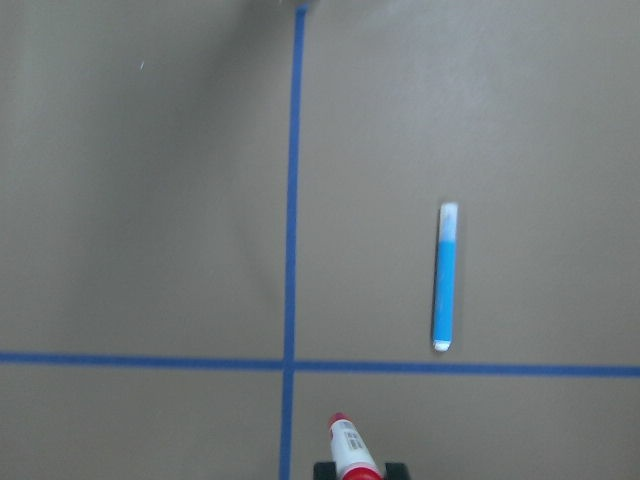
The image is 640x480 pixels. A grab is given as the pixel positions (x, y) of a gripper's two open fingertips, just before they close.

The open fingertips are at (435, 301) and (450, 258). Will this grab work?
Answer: No

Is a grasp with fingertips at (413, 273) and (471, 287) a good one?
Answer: Yes

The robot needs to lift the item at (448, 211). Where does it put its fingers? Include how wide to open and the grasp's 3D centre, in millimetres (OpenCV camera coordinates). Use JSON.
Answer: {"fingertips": [[423, 269], [462, 274]], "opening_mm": 37, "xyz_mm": [117, 32, 440]}

